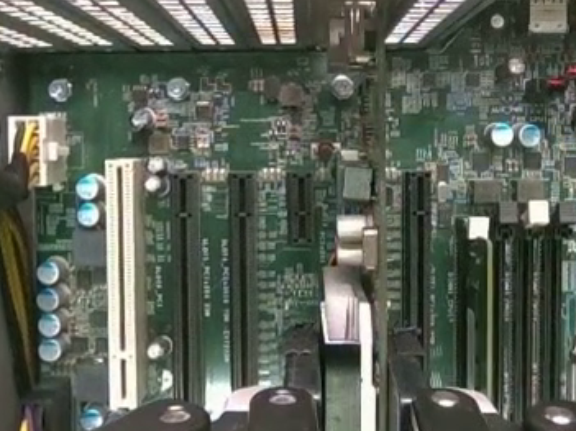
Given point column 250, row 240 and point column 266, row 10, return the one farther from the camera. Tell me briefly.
I'd go with point column 250, row 240.
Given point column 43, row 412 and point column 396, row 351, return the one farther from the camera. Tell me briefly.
I'd go with point column 43, row 412.
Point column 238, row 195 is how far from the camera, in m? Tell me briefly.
Somewhere near 0.228 m.
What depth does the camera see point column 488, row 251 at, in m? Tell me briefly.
0.202 m or so.
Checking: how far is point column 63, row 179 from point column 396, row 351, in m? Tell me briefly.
0.141 m
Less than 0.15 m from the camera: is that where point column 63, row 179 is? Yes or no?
No.
